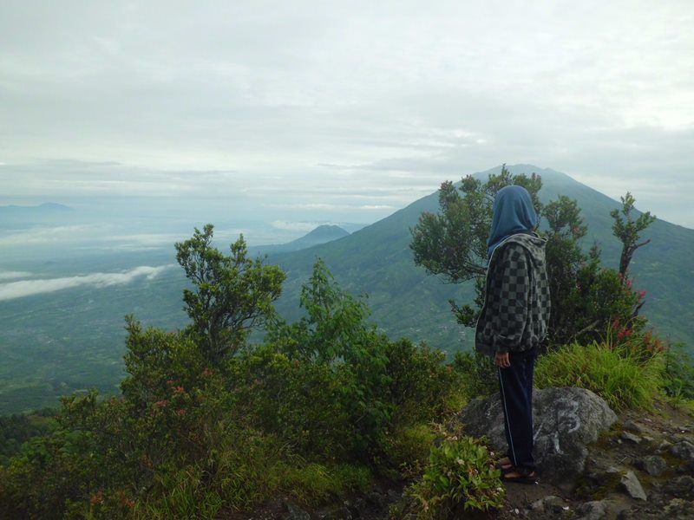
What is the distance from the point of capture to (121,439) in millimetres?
5836

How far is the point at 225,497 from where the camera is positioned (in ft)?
16.3

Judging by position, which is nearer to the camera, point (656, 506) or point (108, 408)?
point (656, 506)

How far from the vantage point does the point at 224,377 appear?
6.59 metres

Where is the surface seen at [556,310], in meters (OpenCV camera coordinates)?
(5.09, 1.23, 10.32)

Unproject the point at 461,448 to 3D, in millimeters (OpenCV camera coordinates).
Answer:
(1145, 1894, 4262)

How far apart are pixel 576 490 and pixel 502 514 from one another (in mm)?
925

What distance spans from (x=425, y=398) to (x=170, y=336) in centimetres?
466

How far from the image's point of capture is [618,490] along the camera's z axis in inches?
164

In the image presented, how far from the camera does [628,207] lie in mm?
13211

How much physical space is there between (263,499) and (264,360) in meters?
1.82

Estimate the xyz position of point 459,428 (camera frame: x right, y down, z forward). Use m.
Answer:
(1.66, 2.50, 6.29)

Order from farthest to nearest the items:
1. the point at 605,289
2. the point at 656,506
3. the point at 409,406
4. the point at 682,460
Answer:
the point at 605,289 → the point at 409,406 → the point at 682,460 → the point at 656,506

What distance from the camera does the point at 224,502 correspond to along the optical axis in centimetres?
487

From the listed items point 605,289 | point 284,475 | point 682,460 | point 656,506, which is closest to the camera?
point 656,506

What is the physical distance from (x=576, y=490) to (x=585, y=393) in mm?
1482

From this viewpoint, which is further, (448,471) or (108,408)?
(108,408)

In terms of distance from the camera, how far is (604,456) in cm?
475

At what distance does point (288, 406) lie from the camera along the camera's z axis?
19.9 ft

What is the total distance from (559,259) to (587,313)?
2.03 metres

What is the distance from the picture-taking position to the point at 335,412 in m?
6.39

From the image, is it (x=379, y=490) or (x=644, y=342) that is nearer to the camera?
(x=379, y=490)

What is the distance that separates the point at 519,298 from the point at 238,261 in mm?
7297
